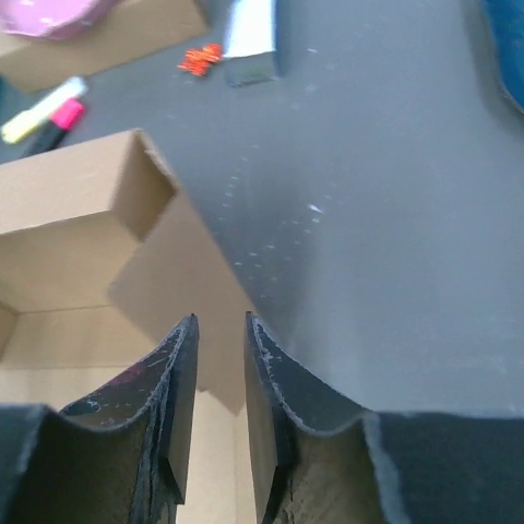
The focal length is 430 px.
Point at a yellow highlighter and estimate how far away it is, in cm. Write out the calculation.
Location: (31, 119)
Opposite edges: (2, 139), (84, 82)
Span in the image = sqrt((84 - 2)^2 + (139 - 82)^2) = 100 px
Real span ≈ 12.4 cm
Depth = focal length * real span / span in the image = 430 * 12.4 / 100 = 53.3 cm
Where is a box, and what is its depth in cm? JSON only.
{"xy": [138, 27], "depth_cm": 45.0}
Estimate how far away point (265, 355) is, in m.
0.106
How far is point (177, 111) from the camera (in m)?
0.447
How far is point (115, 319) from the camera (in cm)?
40.7
